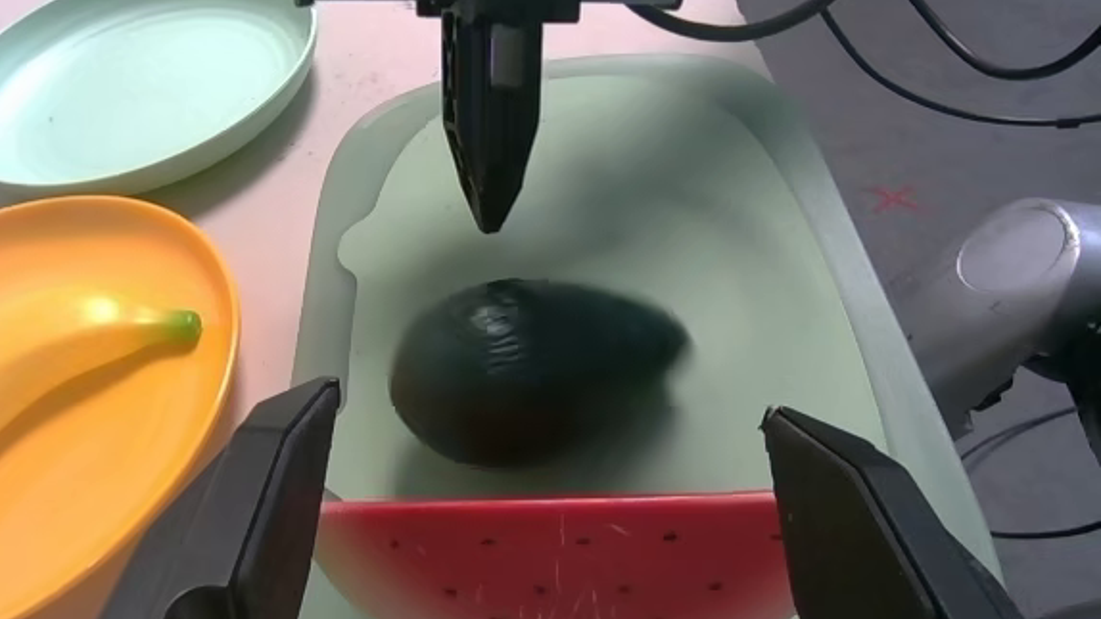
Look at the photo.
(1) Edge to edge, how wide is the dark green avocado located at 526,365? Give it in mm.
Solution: That'd be about 59 millimeters.
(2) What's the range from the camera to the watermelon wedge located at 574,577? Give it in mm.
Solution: Approximately 151 millimeters.
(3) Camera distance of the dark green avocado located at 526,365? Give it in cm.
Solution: Approximately 22.8 centimeters.
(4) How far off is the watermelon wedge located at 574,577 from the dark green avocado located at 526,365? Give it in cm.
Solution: Close to 8.9 centimeters.
